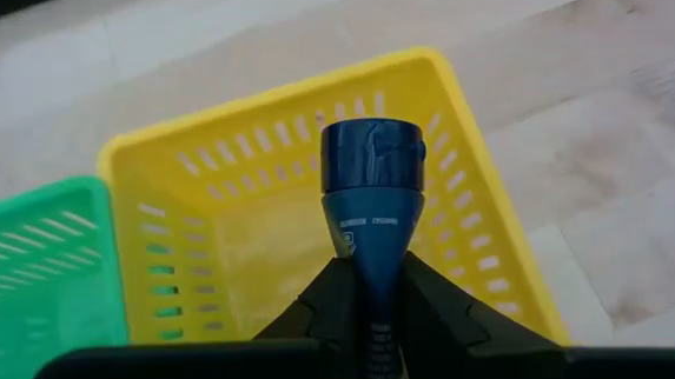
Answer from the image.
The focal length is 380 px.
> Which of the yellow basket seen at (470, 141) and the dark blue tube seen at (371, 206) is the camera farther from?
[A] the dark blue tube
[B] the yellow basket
B
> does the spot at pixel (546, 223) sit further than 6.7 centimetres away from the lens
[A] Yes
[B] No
A
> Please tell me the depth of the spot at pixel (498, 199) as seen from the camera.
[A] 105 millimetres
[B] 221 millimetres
A
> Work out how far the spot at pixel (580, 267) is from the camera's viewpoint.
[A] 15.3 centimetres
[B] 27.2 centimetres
A
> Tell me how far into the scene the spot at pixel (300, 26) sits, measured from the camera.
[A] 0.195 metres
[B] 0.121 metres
A
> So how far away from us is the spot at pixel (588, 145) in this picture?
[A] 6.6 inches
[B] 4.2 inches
A
